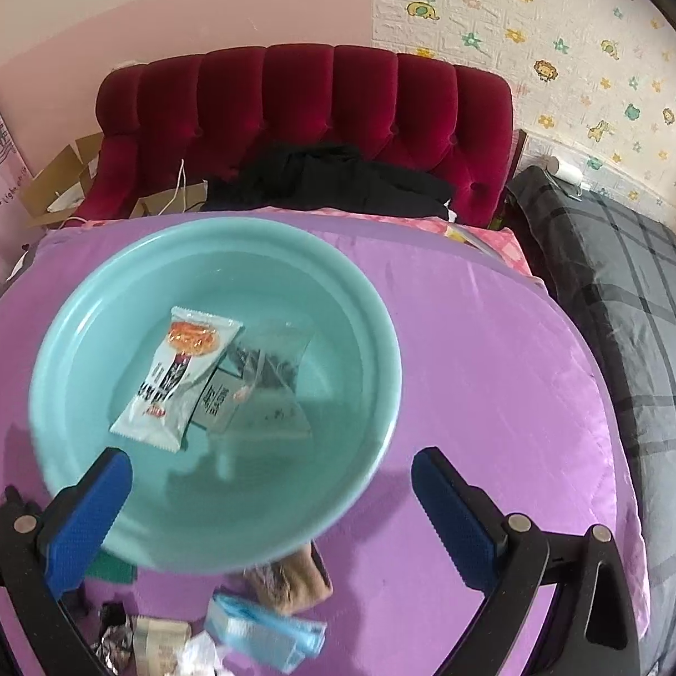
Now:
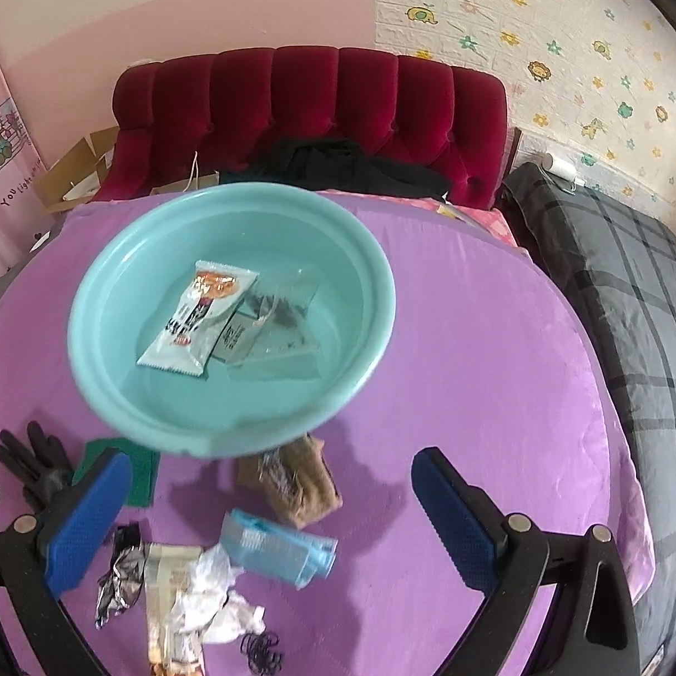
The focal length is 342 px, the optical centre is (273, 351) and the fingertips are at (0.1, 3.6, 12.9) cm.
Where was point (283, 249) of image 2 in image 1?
[270, 294]
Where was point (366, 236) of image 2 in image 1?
[363, 285]
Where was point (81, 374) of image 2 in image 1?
[44, 455]
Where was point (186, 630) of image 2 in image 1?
out of view
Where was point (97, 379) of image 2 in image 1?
[62, 461]
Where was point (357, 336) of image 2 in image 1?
[356, 412]
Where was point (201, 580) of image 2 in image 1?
[188, 664]
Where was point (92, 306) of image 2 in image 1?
[55, 373]
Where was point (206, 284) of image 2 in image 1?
[183, 338]
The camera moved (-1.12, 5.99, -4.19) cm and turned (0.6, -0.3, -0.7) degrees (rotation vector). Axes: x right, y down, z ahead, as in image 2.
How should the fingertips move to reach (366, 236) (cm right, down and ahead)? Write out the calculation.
Match in image 1: (363, 285)
Lens distortion: too large to triangulate
Estimated depth ≈ 27.4 cm
Right of the camera ≈ 7.9 cm
Down from the camera ≈ -9.9 cm
From the fingertips = (right, down, depth) − fingertips = (7.9, -9.9, 27.4) − (0.1, 3.6, 12.9) = (7.8, -13.5, 14.5) cm
If I closed now, would that point be between the fingertips? no
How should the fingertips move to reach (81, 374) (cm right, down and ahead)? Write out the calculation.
Match in image 1: (44, 455)
Lens distortion: too large to triangulate
Estimated depth ≈ 22.8 cm
Right of the camera ≈ -14.5 cm
Down from the camera ≈ 1.7 cm
From the fingertips = (right, down, depth) − fingertips = (-14.5, 1.7, 22.8) − (0.1, 3.6, 12.9) = (-14.6, -1.9, 9.9) cm
If I closed now, would that point be between the fingertips? no
